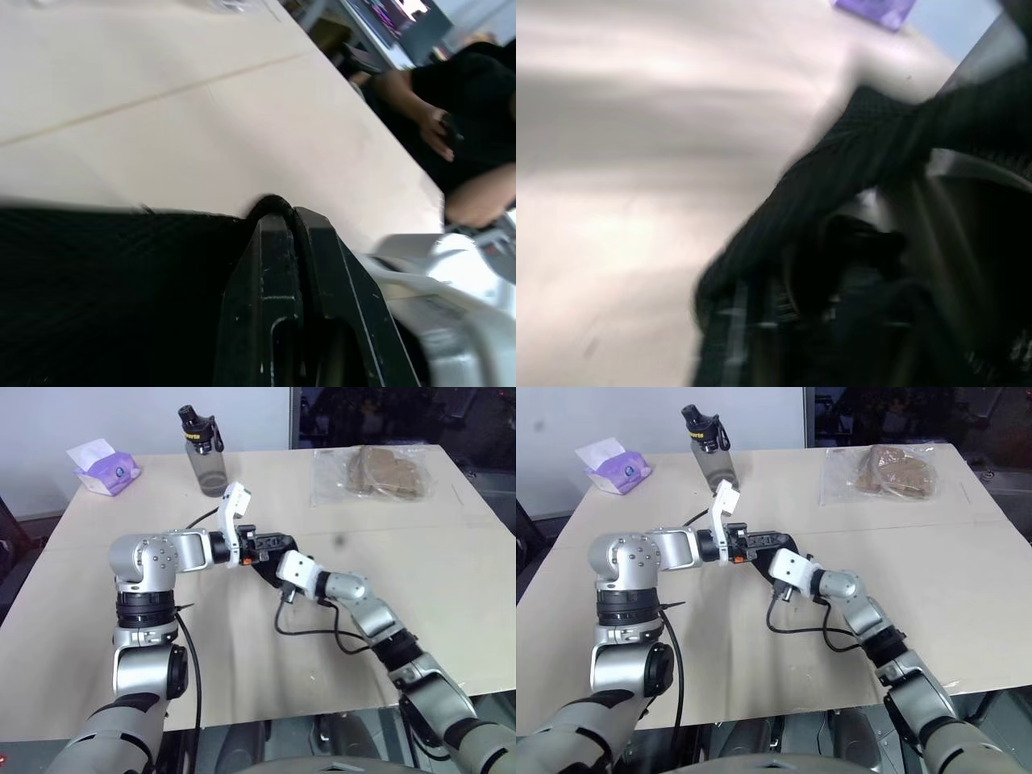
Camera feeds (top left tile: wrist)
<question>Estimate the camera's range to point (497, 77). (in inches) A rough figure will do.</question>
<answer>around 33 in</answer>
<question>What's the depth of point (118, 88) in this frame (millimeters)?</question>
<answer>around 254 mm</answer>
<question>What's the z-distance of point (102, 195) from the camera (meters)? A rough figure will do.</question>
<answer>around 0.20 m</answer>
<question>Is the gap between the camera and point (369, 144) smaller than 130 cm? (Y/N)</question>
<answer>Y</answer>
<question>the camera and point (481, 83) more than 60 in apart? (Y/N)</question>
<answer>N</answer>
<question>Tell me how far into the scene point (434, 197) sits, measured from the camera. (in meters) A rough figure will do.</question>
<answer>around 0.61 m</answer>
